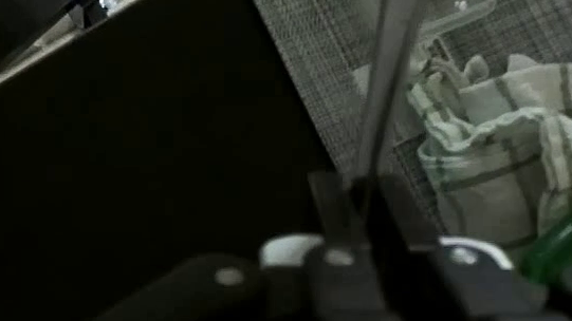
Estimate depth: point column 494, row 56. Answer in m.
Somewhere near 0.448 meters.
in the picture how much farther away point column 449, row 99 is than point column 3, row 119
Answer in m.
Point column 449, row 99 is farther by 0.069 meters.
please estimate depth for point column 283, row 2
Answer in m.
The camera is 0.408 meters from point column 283, row 2.
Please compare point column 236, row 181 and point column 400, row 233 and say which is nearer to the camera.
It looks like point column 400, row 233 is nearer.
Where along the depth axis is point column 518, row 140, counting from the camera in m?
Roughly 0.375 meters from the viewpoint.
